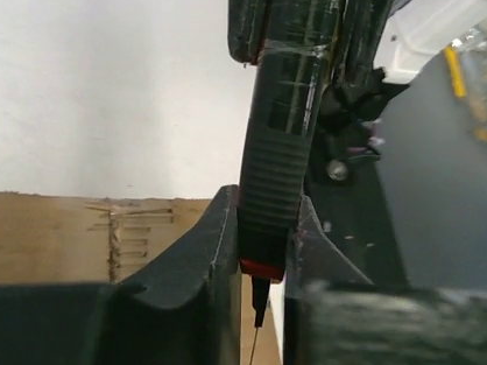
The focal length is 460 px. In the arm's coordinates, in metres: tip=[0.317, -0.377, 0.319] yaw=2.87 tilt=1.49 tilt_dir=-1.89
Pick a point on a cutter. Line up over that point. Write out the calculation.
Cutter: pixel (277, 121)
Going straight down, the gripper lands at: (72, 346)
Error right in the picture ~ -0.020 m, after correcting for the viewing angle (in raw pixels, the point is right of the landing spot)
Error up in the picture ~ -0.002 m
Picture right, in the arm's axes = (cos(yaw), sin(yaw)) = (cos(2.87), sin(2.87)) = (-0.963, 0.268)
Picture up, in the arm's axes = (-sin(yaw), cos(yaw)) = (-0.268, -0.963)
Move = error right * picture right + error up * picture up = -0.020 * (-0.963, 0.268) + (-0.002) * (-0.268, -0.963) = (0.020, -0.003) m
Goal = tip + move = (0.317, -0.377) + (0.020, -0.003) = (0.337, -0.380) m
Distance to move = sqrt(0.020**2 + (-0.003)**2) = 0.02022 m
Lined up before moving (within 0.02 m)? 0.02022 >= 0.02, so no
